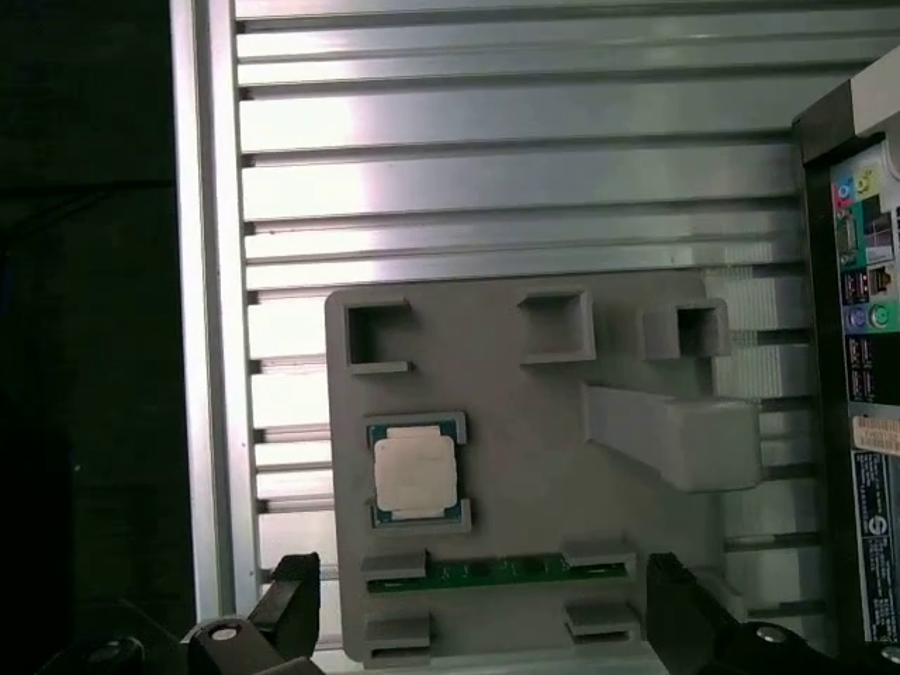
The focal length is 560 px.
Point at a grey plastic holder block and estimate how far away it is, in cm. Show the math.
Position in the image: (698, 442)
Edges: (668, 481), (675, 398)
Apparent span = sqrt((675 - 668)^2 + (481 - 398)^2) = 83 px
True span ≈ 2.7 cm
Distance from the camera = focal length * true span / apparent span = 560 * 2.7 / 83 = 18.2 cm
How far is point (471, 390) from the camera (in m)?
0.315
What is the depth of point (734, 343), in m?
0.326
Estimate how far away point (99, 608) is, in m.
1.134
